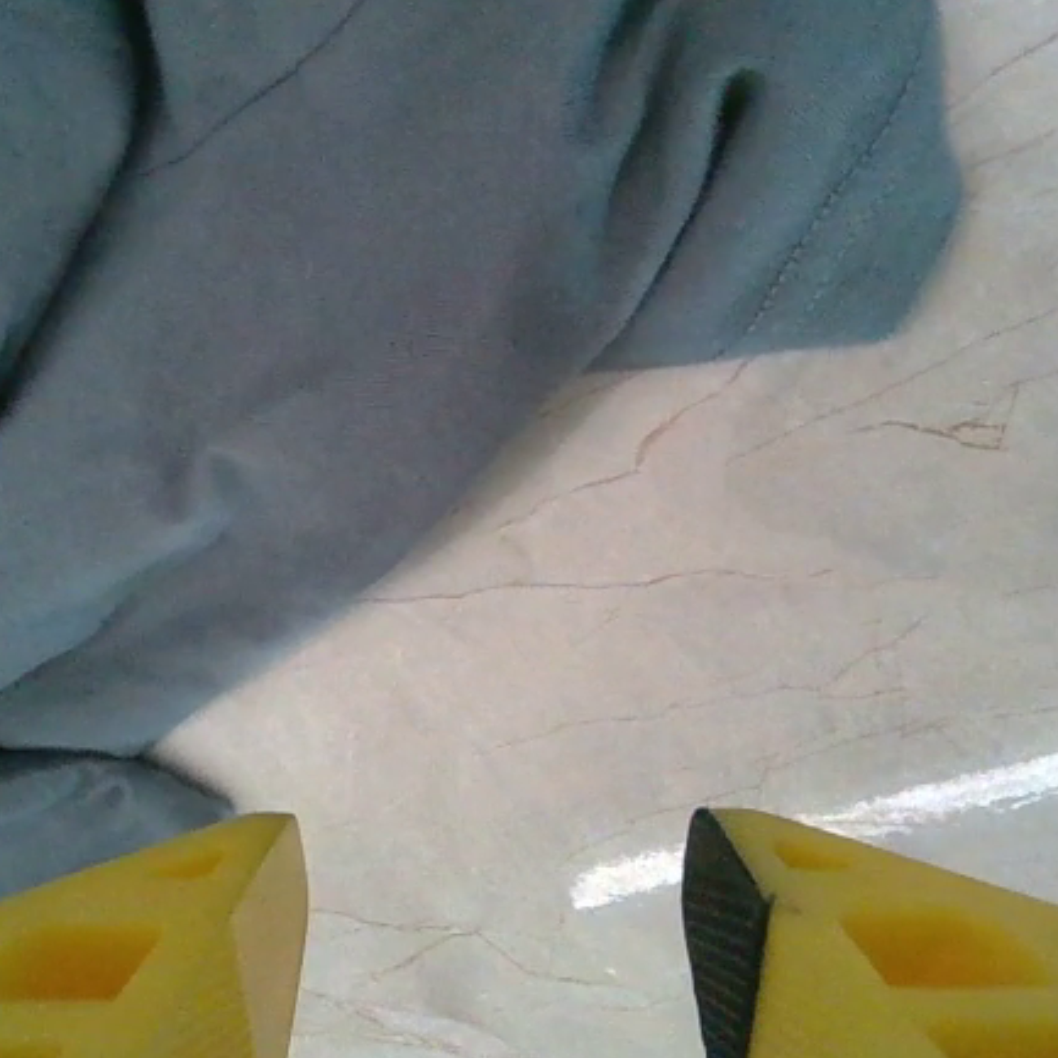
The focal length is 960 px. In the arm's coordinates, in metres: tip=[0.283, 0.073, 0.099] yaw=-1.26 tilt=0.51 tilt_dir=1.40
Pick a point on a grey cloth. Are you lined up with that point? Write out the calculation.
Grey cloth: at (157, 250)
Going straight down, the gripper lands at: (716, 588)
Offset right in the image ≈ -0.109 m
Offset up in the image ≈ 0.061 m
Image right, in the arm's axes = (cos(yaw), sin(yaw)) = (cos(-1.26), sin(-1.26)) = (0.306, -0.952)
Image up, in the arm's axes = (-sin(yaw), cos(yaw)) = (0.952, 0.306)
Move = offset right × image right + offset up × image up = -0.109 × (0.306, -0.952) + 0.061 × (0.952, 0.306) = (0.025, 0.122) m
Goal = tip + move = (0.283, 0.073) + (0.025, 0.122) = (0.308, 0.195) m
Length of the move = √(0.025² + 0.122²) = 0.125 m
Lined up (within 0.02 m)? 0.125 ≥ 0.02, so no
